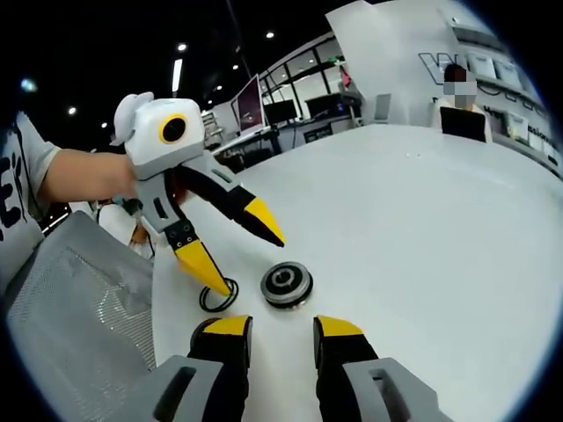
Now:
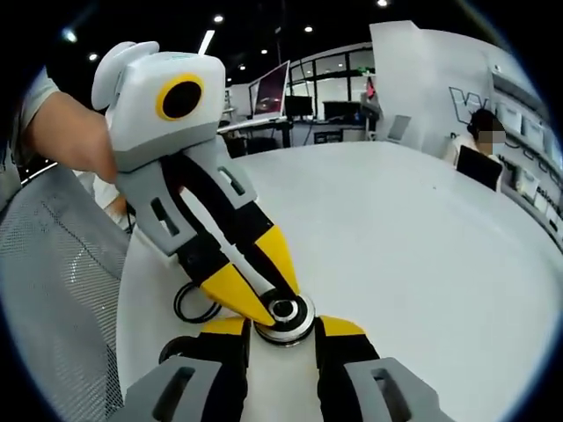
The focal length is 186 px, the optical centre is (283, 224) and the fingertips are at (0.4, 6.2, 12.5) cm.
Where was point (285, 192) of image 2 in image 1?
[281, 194]
